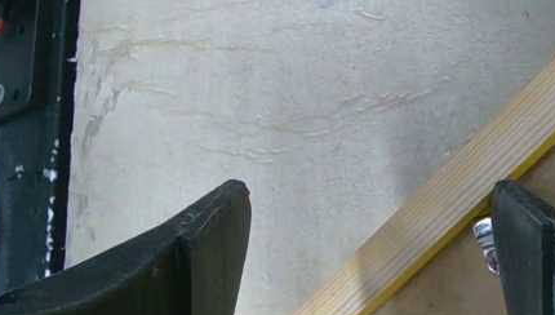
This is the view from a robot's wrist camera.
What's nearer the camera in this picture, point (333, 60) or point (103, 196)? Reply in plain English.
Point (333, 60) is the nearer one.
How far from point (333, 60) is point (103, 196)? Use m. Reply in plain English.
It's about 0.145 meters.
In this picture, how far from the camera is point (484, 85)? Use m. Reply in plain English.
About 0.164 meters.
